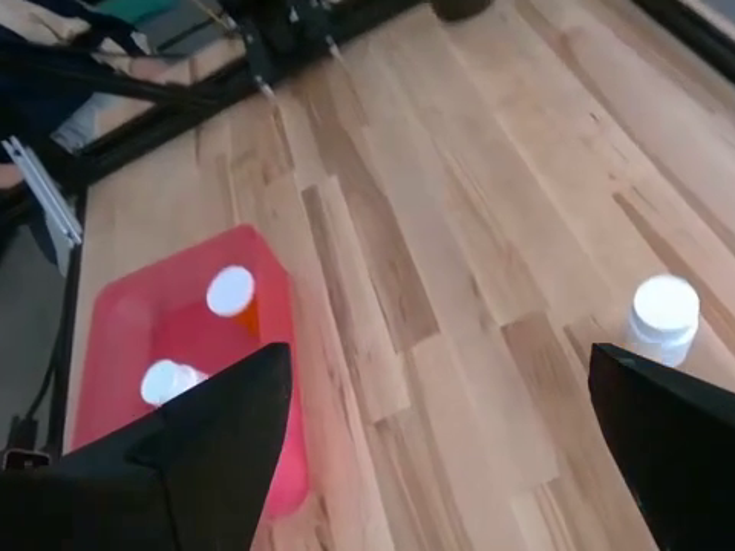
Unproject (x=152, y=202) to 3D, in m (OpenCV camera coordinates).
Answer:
(-0.282, -0.096, 0.672)

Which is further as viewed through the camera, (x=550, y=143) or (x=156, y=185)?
(x=156, y=185)

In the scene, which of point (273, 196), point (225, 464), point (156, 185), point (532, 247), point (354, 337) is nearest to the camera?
point (225, 464)

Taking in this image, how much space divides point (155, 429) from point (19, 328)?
257.6 cm

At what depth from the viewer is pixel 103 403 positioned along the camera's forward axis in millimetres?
476

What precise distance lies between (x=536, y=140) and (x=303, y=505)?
38.4 centimetres

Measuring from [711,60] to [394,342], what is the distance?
382mm

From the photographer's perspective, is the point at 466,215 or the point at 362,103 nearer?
the point at 466,215

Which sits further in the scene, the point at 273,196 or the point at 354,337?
the point at 273,196

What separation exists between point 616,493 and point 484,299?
170 mm

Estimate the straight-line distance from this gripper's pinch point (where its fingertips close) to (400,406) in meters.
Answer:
0.301

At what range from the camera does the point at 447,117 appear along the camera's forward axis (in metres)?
0.531

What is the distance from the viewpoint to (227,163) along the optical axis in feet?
2.130

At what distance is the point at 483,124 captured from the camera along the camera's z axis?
50.5 centimetres

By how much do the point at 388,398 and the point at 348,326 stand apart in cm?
8.1

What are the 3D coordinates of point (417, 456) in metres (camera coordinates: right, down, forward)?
(0.038, 0.136, 0.372)

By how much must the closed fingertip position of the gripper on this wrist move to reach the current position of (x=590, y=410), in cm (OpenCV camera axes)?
(13.8, 7.6, 22.9)

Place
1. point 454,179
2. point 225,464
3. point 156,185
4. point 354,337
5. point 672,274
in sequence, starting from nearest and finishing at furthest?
point 225,464, point 672,274, point 354,337, point 454,179, point 156,185

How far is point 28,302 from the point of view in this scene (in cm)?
225.5

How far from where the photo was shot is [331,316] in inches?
18.38

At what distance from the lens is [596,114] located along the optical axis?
1.491 ft

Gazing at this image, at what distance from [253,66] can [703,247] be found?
0.583m

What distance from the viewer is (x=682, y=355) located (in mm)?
314

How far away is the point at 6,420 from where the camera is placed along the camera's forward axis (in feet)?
6.338

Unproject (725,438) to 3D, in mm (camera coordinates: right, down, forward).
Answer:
(50, 23, 65)

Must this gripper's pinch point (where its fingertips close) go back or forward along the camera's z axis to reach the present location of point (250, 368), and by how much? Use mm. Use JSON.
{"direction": "back", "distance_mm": 17}

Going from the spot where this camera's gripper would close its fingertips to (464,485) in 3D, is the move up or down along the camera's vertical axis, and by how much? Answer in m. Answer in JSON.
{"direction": "down", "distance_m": 0.131}
